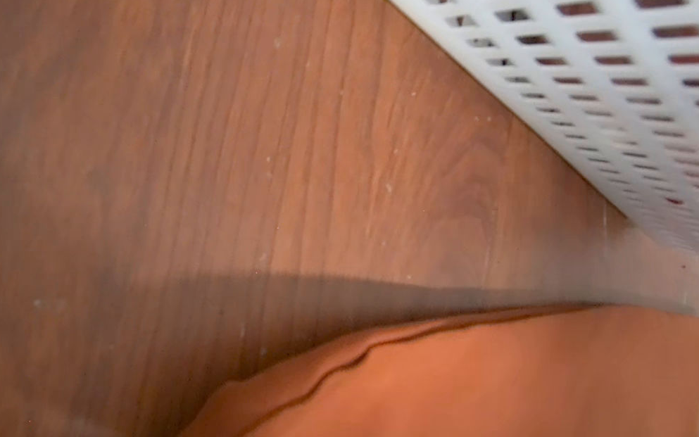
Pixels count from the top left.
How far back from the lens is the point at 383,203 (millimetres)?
142 mm
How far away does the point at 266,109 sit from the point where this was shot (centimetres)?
11.0 cm
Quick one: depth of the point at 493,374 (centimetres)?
17.8 cm
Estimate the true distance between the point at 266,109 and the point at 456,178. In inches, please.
3.2 in
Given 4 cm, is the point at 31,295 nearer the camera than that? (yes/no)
No
